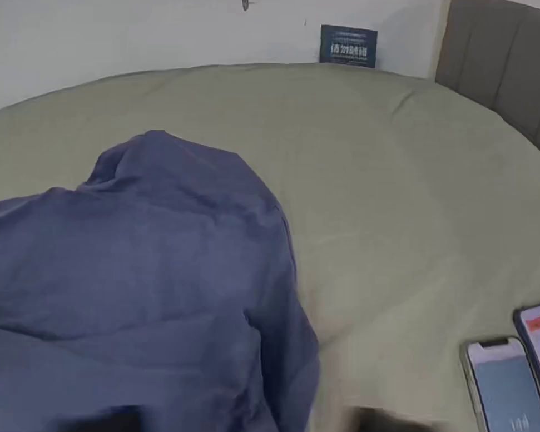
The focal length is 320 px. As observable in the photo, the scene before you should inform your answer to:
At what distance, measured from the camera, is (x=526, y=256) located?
0.274 meters

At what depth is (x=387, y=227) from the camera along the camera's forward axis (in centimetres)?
30.3

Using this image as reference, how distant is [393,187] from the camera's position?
1.161 ft

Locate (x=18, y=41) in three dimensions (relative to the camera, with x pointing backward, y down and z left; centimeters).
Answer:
(-74.1, -63.4, 81.0)

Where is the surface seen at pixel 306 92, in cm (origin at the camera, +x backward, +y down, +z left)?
(-62.1, -25.4, -7.4)

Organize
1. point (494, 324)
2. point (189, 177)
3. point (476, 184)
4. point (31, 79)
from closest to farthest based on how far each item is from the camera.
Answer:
point (494, 324)
point (189, 177)
point (476, 184)
point (31, 79)

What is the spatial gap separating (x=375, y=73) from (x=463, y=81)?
24.1 centimetres

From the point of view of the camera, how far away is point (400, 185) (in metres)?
0.359

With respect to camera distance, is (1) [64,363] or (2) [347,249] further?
(2) [347,249]

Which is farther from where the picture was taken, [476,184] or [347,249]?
[476,184]

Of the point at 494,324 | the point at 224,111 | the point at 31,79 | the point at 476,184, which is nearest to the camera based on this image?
the point at 494,324

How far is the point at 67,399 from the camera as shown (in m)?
0.159

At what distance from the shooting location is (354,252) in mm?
276

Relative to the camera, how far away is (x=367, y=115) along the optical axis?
0.526 m

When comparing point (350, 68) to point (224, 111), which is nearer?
point (224, 111)

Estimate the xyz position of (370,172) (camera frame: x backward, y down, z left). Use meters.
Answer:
(-0.378, -0.056, -0.122)

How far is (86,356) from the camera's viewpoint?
18.7 cm

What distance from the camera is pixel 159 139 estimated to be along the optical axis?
322 millimetres

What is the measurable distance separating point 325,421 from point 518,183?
0.426 meters

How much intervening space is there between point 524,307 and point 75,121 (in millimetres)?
757

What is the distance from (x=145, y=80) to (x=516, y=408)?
3.071ft

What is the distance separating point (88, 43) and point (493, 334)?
1158 mm

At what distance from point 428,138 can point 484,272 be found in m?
0.276
